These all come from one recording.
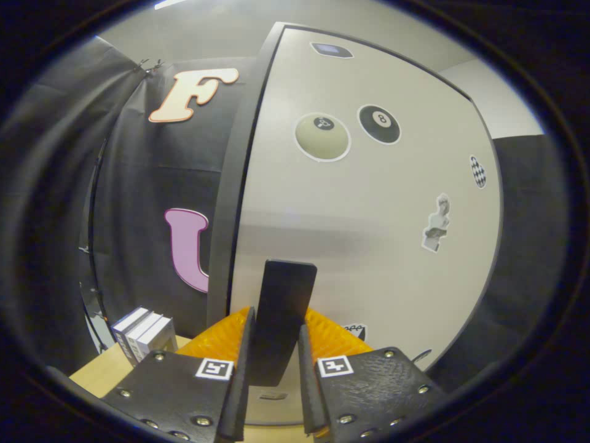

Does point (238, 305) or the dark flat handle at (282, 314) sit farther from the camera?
point (238, 305)
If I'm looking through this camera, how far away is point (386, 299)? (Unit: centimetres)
15.1 cm
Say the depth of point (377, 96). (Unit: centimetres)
14.1 cm
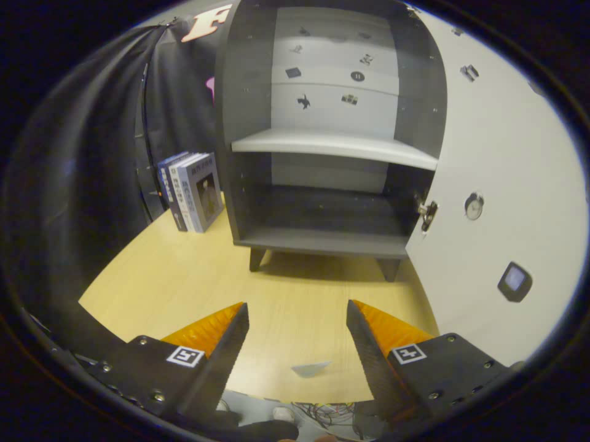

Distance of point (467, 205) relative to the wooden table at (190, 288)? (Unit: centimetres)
53.0 cm
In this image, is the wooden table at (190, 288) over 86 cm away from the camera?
nope
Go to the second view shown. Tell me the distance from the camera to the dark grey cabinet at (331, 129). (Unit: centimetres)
48.3 cm
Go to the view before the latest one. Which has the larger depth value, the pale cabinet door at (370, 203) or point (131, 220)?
point (131, 220)
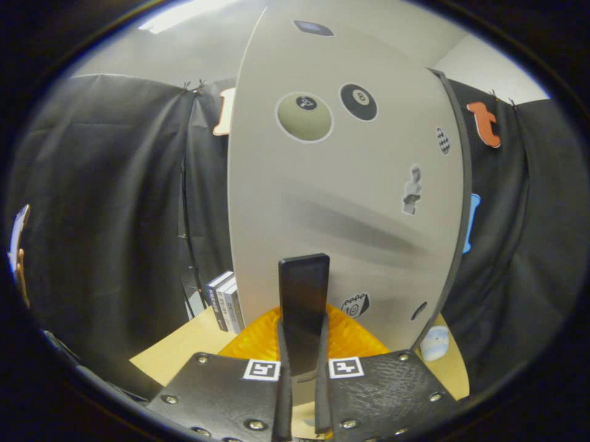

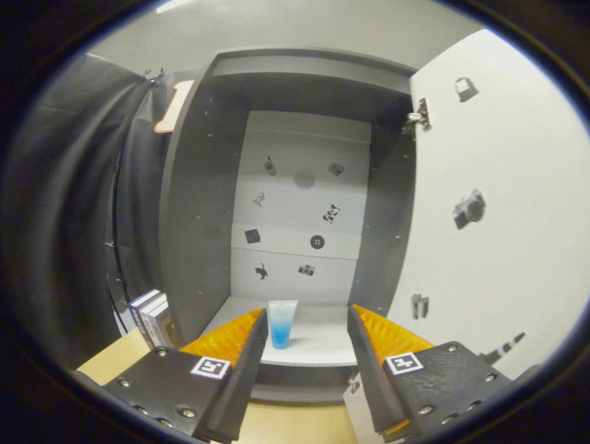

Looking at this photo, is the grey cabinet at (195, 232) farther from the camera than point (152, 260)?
nope
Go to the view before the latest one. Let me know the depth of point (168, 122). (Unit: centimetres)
68.2 cm
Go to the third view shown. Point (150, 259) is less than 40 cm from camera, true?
nope
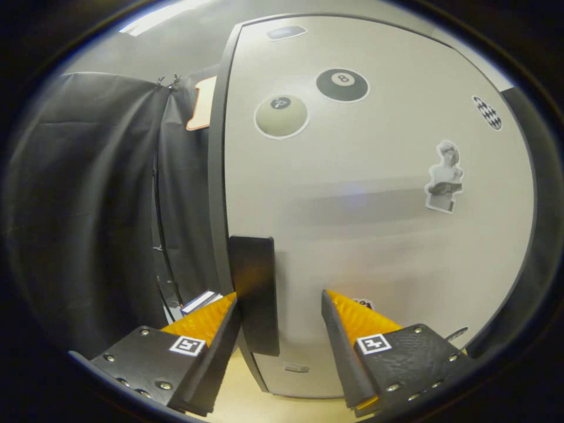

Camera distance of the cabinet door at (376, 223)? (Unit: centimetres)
11.5 cm
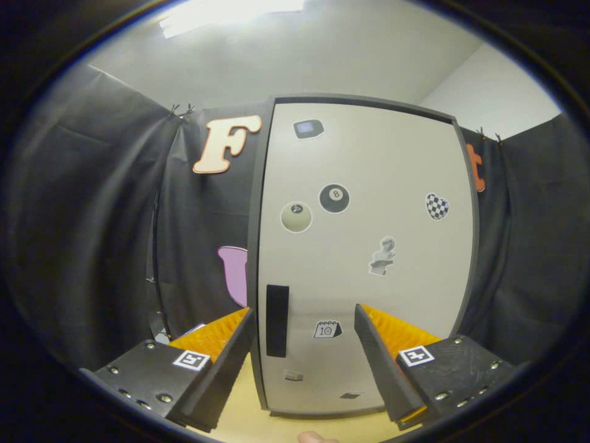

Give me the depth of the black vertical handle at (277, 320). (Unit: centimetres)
25.3 cm
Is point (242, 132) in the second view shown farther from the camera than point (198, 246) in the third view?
nope
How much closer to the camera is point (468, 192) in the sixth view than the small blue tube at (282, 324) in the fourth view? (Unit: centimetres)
8.2 cm
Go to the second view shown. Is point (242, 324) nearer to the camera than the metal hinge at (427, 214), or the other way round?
point (242, 324)
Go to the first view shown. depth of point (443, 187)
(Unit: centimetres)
15.2 cm
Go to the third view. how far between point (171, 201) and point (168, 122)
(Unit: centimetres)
43.1 cm
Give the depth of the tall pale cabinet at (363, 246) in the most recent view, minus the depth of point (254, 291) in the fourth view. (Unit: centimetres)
-29.7 cm
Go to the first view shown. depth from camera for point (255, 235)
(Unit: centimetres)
13.5 cm
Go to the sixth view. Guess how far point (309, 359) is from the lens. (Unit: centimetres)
24.5 cm
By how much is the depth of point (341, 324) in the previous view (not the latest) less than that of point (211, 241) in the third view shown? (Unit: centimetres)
71.4 cm
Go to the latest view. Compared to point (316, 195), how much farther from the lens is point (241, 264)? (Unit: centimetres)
37.1 cm
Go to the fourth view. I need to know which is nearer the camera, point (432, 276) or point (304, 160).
point (432, 276)
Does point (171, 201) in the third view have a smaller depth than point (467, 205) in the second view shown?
nope
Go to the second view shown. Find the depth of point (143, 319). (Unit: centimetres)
28.7 cm
